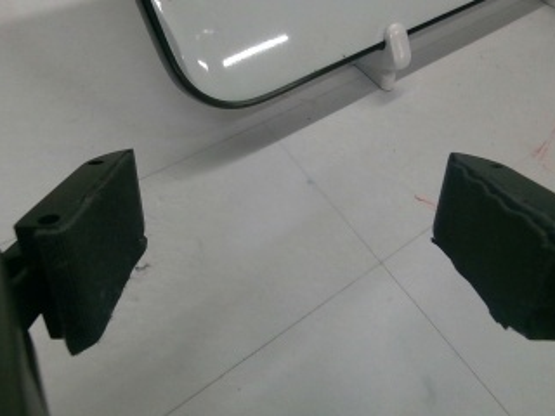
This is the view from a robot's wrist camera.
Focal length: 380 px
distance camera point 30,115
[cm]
about 18.3 cm
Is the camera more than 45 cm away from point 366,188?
nope
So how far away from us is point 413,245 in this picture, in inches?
about 6.7 in
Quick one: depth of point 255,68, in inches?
about 6.4 in
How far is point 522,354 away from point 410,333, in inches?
about 1.8 in
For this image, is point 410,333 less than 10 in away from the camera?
yep
